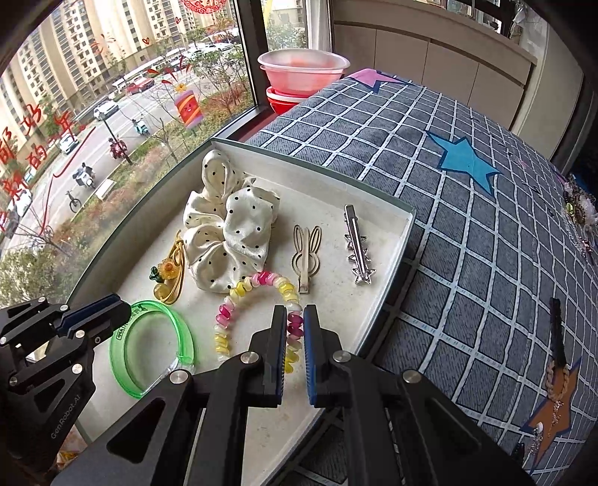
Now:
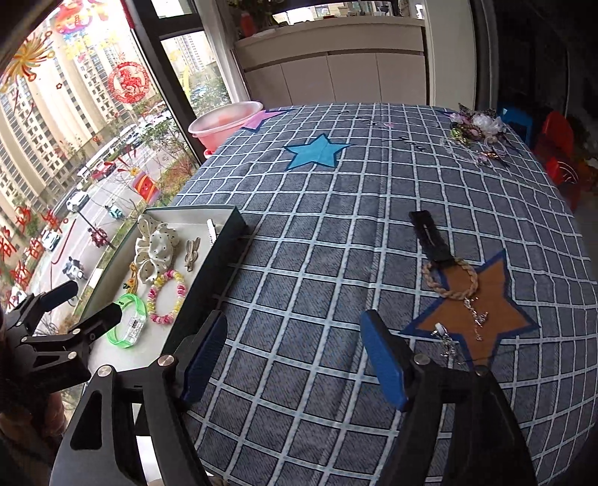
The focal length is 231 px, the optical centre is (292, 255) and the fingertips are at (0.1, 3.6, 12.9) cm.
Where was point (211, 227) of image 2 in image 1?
[351, 219]
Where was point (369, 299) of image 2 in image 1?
[515, 394]
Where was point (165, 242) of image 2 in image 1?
[262, 218]
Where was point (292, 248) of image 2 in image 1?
[468, 308]
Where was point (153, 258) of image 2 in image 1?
[233, 246]
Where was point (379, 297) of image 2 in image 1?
[521, 393]
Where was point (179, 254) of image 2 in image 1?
[278, 245]
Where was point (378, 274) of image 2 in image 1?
[526, 366]
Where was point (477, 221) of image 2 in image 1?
[576, 323]
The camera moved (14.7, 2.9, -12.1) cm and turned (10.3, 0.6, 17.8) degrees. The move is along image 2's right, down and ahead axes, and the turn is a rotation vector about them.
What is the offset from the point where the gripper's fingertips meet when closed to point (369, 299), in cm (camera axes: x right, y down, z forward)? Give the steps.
Match in image 1: (515, 394)
Lens distortion: too large to triangulate
Estimated depth: about 19.9 cm
Right of the camera: about 7.0 cm
Down from the camera: about 4.0 cm
Offset = (right, down, depth) - fingertips = (7.0, 4.0, 19.9) - (0.1, 3.6, 12.9) = (6.9, 0.4, 7.0) cm
Between the fingers? no
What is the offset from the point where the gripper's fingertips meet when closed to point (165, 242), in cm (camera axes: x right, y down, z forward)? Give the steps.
Match in image 1: (262, 218)
Lens distortion: too large to triangulate
Estimated depth: about 27.9 cm
Right of the camera: about -17.3 cm
Down from the camera: about -1.8 cm
Offset = (right, down, depth) - fingertips = (-17.3, -1.8, 27.9) - (0.1, 3.6, 12.9) = (-17.4, -5.4, 15.0) cm
Between the fingers? no
